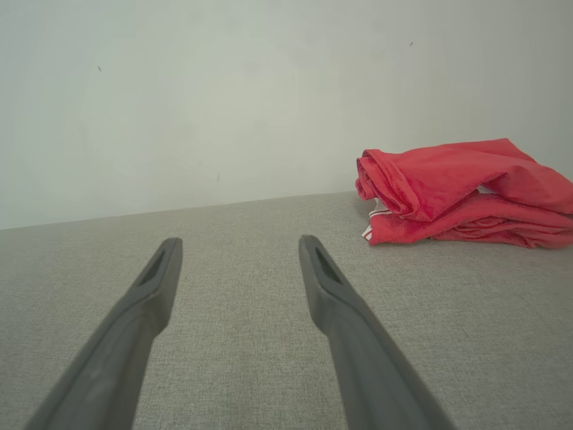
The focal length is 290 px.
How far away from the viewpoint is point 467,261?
11.55 inches

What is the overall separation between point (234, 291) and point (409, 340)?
5.79 inches

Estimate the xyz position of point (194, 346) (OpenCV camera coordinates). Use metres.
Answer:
(-0.070, 0.102, 0.212)

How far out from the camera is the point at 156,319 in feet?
0.25

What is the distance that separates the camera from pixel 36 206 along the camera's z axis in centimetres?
64.9

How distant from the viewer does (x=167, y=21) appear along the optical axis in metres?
0.53

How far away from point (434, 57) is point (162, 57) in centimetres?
50.4

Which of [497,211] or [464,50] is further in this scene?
[464,50]

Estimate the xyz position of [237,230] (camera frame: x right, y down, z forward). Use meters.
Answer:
(-0.064, 0.020, 0.375)

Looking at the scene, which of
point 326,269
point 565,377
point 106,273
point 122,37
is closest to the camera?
point 326,269

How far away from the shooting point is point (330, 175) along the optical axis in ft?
2.15

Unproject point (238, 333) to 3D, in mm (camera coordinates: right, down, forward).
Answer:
(-38, 94, 223)

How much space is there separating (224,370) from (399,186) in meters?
0.26

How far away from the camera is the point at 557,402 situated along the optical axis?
173mm

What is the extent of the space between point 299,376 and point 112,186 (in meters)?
0.63

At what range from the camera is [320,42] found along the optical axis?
561mm

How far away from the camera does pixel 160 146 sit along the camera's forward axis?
61.4 centimetres

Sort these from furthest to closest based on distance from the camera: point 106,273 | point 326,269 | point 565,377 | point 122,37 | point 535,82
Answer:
point 535,82 → point 122,37 → point 106,273 → point 565,377 → point 326,269

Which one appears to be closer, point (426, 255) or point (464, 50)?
point (426, 255)

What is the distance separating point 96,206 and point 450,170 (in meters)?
0.71

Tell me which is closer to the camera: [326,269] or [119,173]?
[326,269]

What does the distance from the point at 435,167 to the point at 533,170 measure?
8.5cm

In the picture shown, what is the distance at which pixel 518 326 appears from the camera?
22.4 centimetres
